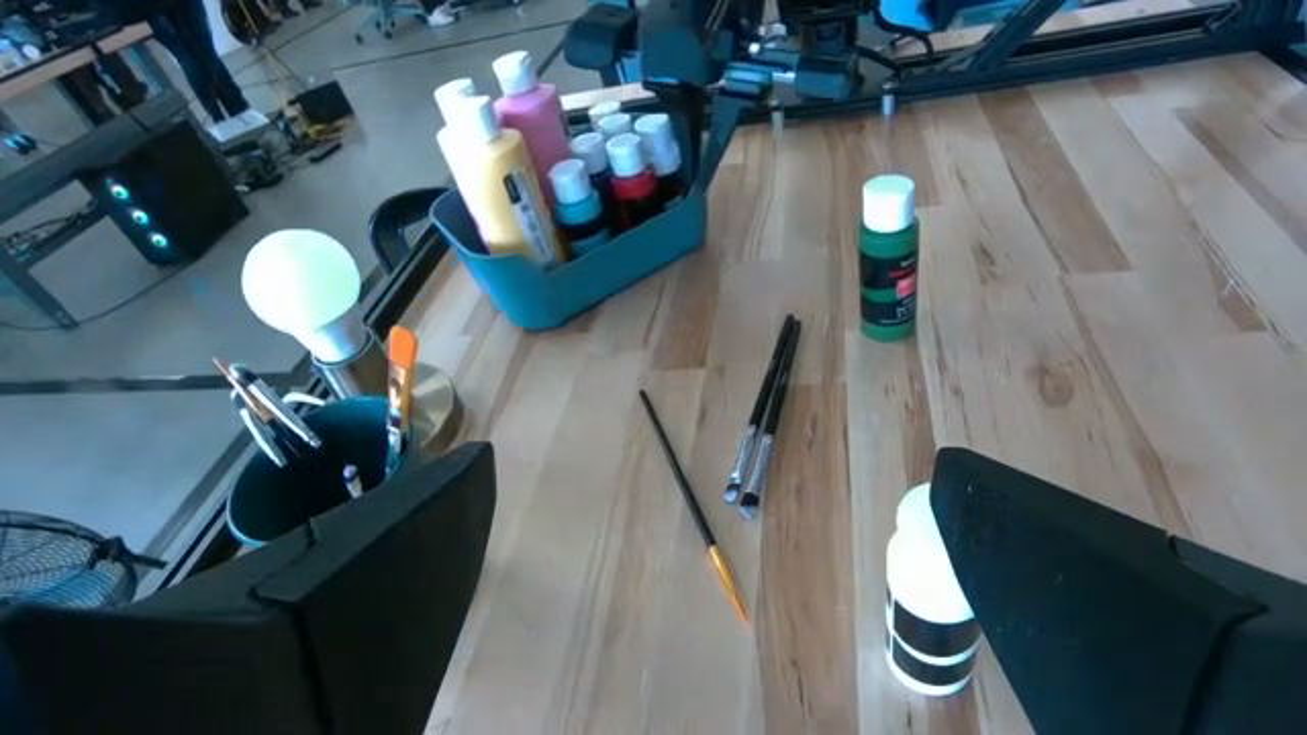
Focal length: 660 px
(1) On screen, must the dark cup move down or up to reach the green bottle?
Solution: Up.
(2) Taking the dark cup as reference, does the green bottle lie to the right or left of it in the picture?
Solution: Right.
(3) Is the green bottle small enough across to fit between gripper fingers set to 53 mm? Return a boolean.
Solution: True
